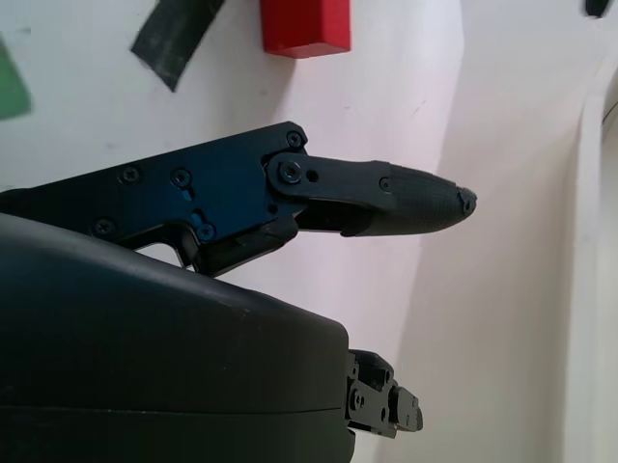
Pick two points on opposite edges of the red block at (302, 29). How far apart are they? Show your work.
Physical size ≈ 5.8 cm
Endpoints: (262, 29), (351, 29)
Apparent size = 351 - 262 = 89 px
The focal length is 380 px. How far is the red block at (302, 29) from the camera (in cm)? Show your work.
Distance from the camera = focal length · physical size / apparent size = 380 · 5.8 / 89 = 24.8 cm
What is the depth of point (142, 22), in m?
0.176
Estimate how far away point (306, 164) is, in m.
0.094
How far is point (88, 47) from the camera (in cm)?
15.6
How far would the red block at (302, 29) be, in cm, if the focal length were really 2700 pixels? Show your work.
Distance from the camera = focal length · physical size / apparent size = 2700 · 5.8 / 89 = 176.0 cm
